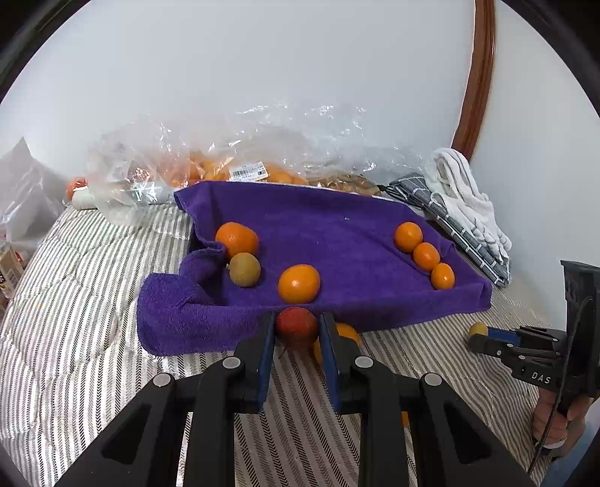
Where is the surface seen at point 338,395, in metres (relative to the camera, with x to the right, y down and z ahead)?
(0.014, 0.046, 0.068)

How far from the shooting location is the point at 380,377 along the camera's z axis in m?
0.068

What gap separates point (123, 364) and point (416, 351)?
0.770 feet

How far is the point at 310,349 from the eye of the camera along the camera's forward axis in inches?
6.38

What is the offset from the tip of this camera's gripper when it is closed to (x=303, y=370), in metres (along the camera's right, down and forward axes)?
(0.005, 0.042, 0.017)

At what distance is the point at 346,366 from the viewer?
0.253ft

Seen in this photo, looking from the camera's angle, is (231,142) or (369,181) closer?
(231,142)

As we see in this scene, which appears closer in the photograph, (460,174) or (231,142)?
(231,142)

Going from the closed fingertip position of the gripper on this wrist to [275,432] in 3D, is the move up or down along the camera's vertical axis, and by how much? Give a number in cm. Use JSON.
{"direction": "down", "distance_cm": 6.8}

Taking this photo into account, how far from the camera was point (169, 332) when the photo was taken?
121mm

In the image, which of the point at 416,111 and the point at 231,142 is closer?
the point at 231,142

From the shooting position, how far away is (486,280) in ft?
0.749

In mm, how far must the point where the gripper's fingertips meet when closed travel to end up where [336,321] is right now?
39

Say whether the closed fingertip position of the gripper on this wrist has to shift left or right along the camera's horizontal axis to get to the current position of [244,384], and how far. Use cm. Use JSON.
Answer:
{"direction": "left", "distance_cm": 1.8}

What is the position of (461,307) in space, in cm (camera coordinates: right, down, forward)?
(19.7, 5.7, 22.0)

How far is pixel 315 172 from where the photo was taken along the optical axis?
0.369 metres

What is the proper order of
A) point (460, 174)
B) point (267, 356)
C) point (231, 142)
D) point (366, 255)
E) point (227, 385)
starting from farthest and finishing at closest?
point (460, 174)
point (231, 142)
point (366, 255)
point (267, 356)
point (227, 385)

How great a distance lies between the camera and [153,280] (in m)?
0.125

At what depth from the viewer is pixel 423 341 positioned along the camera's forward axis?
0.611ft

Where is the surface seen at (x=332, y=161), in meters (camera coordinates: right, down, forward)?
(0.063, -0.175, 0.379)

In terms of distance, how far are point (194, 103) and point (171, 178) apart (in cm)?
18.3

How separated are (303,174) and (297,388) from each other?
319 mm

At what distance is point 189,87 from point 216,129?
107 mm

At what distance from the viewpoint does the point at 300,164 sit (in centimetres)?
36.4

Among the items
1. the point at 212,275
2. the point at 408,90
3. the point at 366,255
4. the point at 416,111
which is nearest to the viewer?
the point at 212,275

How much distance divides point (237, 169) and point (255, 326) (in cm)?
28.1

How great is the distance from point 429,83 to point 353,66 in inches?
9.94
